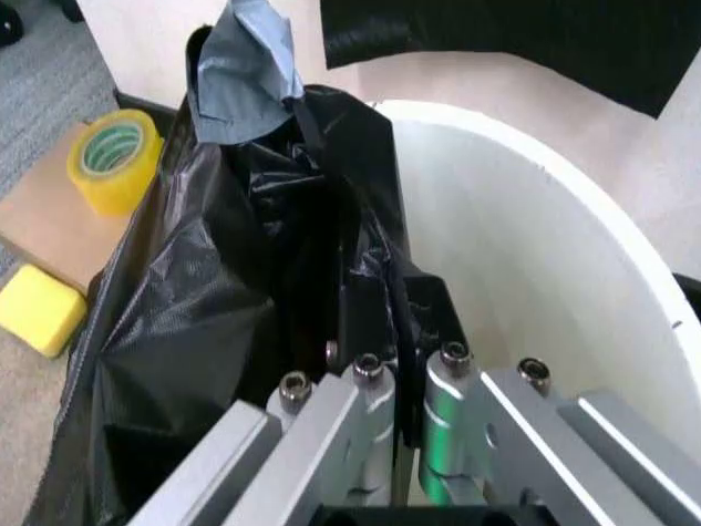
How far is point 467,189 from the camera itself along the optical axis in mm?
225

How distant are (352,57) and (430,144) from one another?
0.156 m

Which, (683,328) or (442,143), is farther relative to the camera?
(442,143)

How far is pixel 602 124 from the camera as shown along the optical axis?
0.348m

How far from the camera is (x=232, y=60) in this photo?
0.156 m

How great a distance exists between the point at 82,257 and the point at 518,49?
0.536 metres

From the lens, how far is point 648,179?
36.1cm

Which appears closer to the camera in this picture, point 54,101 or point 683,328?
point 683,328

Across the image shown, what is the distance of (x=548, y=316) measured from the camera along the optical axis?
0.205 metres

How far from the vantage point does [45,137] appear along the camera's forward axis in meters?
0.694

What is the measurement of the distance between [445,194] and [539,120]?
206 millimetres

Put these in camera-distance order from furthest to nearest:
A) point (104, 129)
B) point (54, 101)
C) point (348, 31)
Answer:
1. point (54, 101)
2. point (104, 129)
3. point (348, 31)

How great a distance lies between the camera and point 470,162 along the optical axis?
21.5cm

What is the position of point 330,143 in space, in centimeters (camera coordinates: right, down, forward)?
(-0.8, -3.8, 15.1)

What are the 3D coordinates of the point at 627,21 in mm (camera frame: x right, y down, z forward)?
(202, -132, 264)

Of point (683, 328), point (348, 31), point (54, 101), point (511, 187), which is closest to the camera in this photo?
point (683, 328)

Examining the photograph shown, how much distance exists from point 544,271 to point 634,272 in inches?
1.75

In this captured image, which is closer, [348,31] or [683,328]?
[683,328]

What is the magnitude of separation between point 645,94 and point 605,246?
0.614 ft

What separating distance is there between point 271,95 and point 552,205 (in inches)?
5.61

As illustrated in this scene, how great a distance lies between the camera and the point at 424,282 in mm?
115

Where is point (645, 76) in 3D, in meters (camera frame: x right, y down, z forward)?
(0.226, -0.107, 0.278)

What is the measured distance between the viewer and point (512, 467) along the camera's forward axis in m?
0.074
